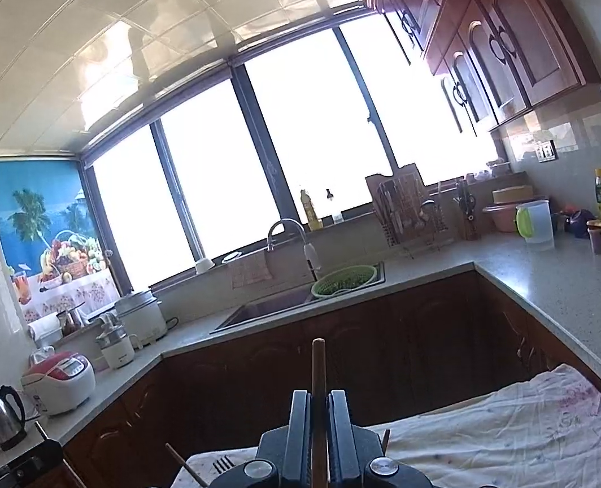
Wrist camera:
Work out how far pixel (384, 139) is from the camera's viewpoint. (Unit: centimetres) About 187.6 cm
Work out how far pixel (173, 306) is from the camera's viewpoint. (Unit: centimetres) About 209.0 cm
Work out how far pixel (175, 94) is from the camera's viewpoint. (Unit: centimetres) About 207.0 cm
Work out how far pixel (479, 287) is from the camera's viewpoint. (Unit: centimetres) About 114.8 cm
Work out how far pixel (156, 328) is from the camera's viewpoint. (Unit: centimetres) About 182.7 cm
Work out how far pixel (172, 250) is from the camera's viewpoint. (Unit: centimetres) About 223.7 cm
